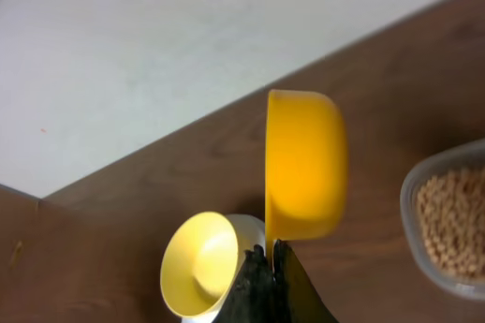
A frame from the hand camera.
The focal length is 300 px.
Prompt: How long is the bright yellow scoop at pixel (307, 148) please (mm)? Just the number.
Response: 54

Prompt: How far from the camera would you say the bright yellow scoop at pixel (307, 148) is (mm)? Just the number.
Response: 102

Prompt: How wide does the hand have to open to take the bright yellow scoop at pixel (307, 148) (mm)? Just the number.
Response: 28

